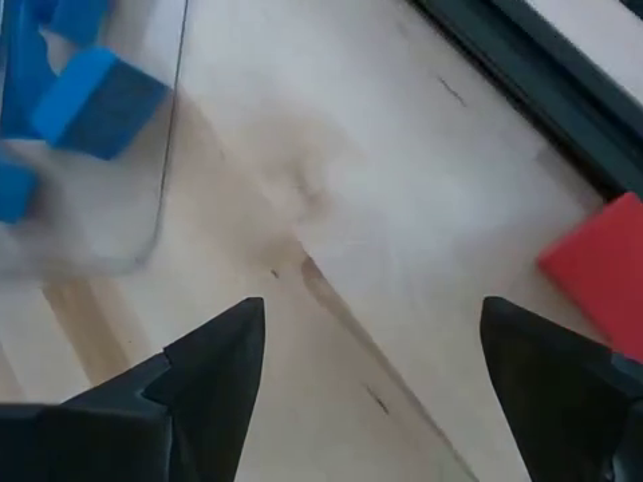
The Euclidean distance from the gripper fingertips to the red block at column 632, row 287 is 3.2 in.
